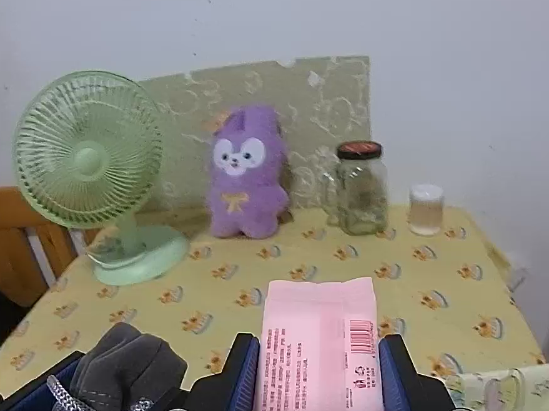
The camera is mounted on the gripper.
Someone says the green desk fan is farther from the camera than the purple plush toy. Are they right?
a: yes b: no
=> b
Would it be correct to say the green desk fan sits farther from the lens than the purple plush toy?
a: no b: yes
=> a
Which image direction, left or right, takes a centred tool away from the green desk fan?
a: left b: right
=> b
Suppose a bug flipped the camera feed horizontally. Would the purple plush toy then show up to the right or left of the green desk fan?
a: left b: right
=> a
